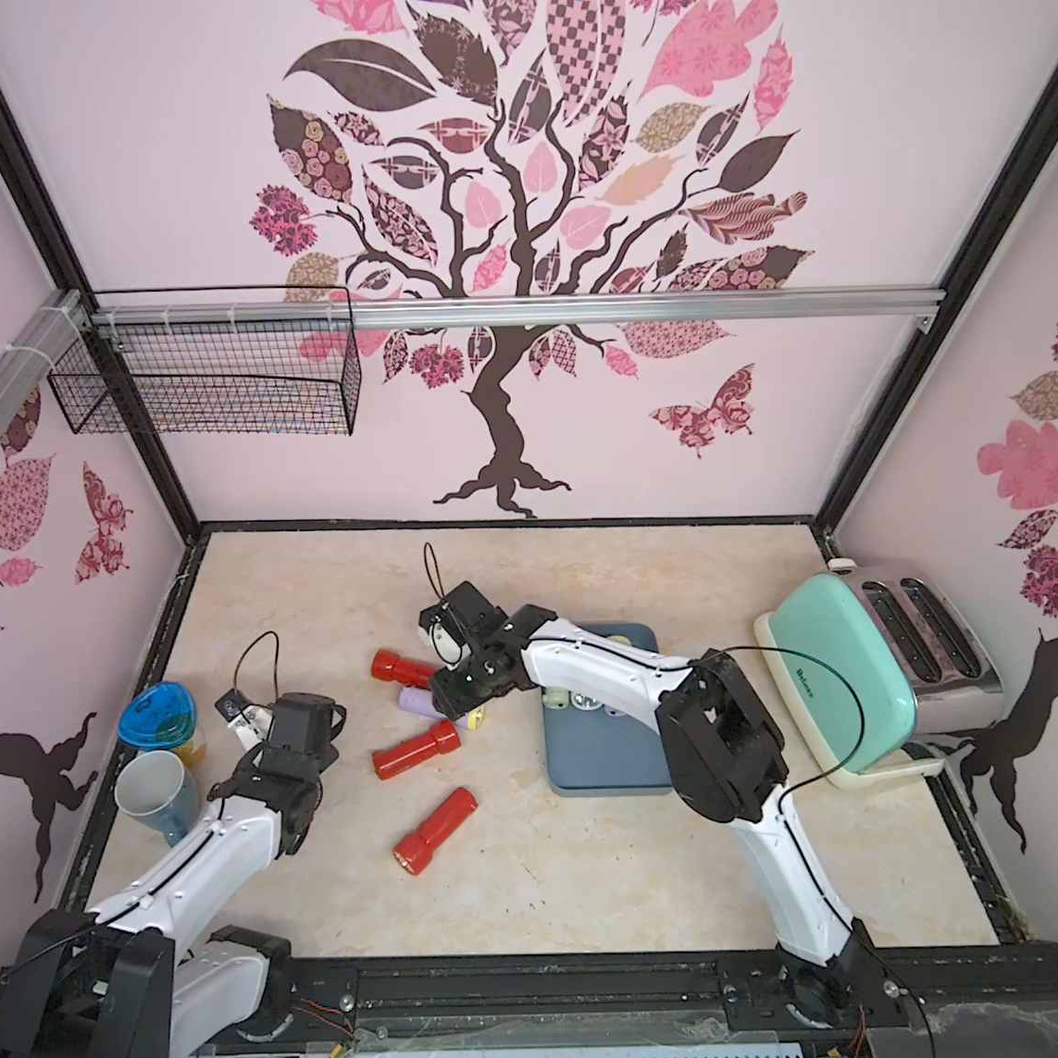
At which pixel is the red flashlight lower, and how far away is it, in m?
(412, 856), 0.822 m
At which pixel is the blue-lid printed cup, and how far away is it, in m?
(161, 715), 0.879 m
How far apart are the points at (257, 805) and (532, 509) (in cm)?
80.1
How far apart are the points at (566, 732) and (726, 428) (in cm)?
59.8
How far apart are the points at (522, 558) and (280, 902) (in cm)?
65.9
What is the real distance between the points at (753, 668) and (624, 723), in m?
0.242
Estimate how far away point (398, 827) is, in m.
0.875
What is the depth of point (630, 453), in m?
1.191
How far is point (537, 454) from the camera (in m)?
1.192
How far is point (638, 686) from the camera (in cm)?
60.5
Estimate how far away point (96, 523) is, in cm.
98.8
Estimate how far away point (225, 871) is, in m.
0.535
